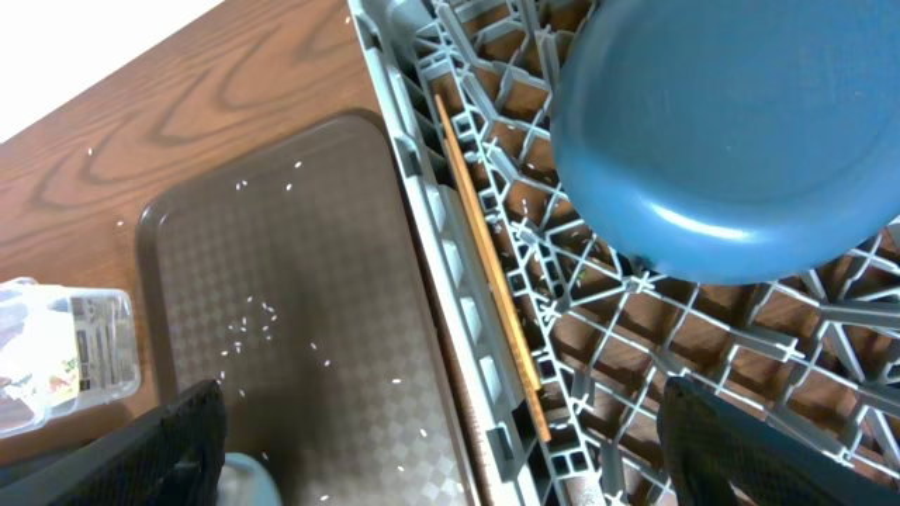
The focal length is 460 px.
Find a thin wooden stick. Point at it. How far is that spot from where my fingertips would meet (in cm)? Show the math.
Where the fingertips would meet: pixel (444, 418), depth ~ 9.5 cm
Thin wooden stick: pixel (526, 370), depth ~ 32.4 cm
Ahead = object depth - fingertip depth = 32.4 - 9.5 = 22.9 cm
Right of the fingertips ~ 5.8 cm
Down from the fingertips ~ 5.0 cm
Distance = sqrt(ahead**2 + right**2 + down**2) = sqrt(22.9**2 + 5.8**2 + 5.0**2) = 24.1 cm
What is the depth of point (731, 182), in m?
0.225
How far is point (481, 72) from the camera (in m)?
0.375
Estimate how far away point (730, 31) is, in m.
0.226
